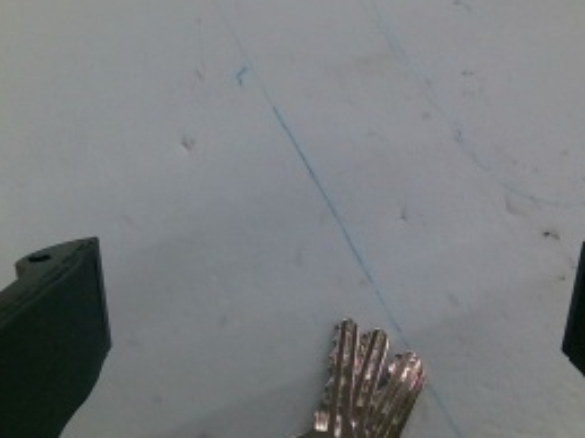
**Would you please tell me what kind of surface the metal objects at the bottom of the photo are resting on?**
A scuffed, pale surface with blue lines.

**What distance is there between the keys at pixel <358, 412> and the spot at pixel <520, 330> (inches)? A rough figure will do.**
2 inches

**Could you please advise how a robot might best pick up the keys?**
Pinch them together gently but firmly.

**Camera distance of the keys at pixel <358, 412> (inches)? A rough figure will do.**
5 inches

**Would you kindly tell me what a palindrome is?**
A palindrome is a word or phrase that reads the same forwards and backwards, such as "level".

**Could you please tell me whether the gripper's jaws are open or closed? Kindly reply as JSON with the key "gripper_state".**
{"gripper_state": "open"}

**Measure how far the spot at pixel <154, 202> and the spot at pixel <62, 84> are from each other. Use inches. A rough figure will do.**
2 inches

